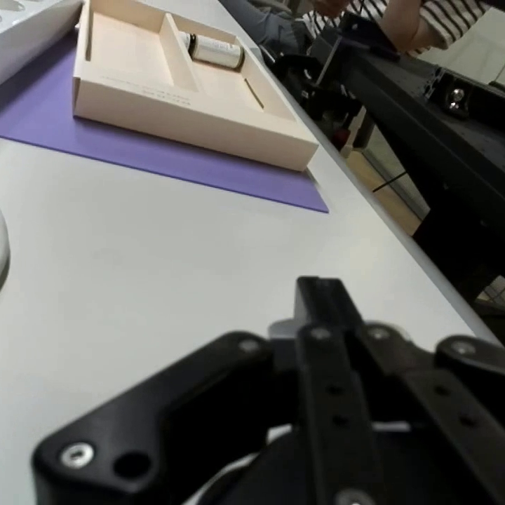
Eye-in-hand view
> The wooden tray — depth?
45.8 cm
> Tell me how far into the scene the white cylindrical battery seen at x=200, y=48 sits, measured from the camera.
54.2 cm
